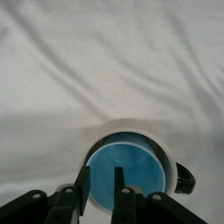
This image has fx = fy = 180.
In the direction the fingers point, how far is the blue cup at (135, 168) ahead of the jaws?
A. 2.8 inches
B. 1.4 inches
A.
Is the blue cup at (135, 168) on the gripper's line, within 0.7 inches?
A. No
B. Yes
A.
